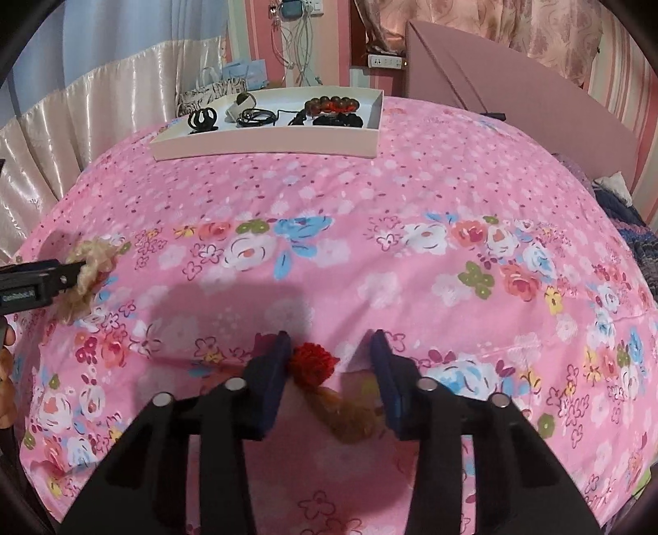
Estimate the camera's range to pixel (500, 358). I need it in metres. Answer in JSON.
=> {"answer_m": 0.111}
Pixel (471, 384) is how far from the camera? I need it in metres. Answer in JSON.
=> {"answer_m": 0.105}
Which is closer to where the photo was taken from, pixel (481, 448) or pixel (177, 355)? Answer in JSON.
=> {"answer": "pixel (481, 448)"}
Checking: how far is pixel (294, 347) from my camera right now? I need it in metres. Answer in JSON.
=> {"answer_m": 0.120}
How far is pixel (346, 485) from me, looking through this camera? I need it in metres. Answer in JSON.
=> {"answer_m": 0.079}
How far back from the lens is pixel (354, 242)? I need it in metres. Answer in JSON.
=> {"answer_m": 0.168}
